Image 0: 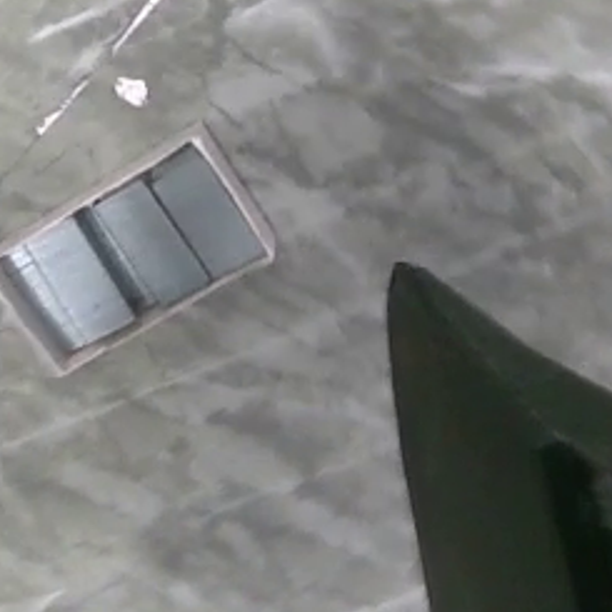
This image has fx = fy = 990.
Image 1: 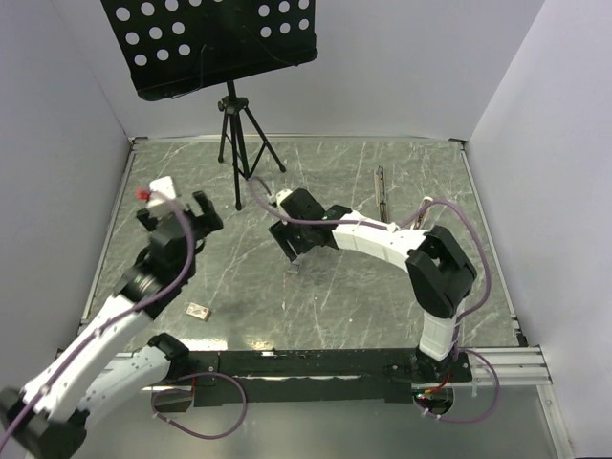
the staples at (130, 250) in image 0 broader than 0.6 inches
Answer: yes
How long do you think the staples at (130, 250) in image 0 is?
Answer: about 2.2 inches
